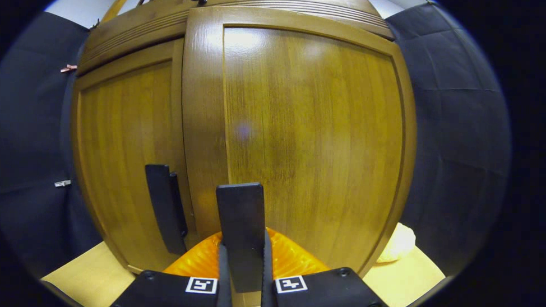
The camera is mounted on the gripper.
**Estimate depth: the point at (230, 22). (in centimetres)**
11.4

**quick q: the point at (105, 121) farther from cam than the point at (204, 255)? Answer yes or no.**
Yes

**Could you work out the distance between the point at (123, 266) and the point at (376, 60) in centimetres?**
66.5

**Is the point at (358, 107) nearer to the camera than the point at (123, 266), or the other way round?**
point at (358, 107)

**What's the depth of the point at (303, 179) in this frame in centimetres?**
17.1

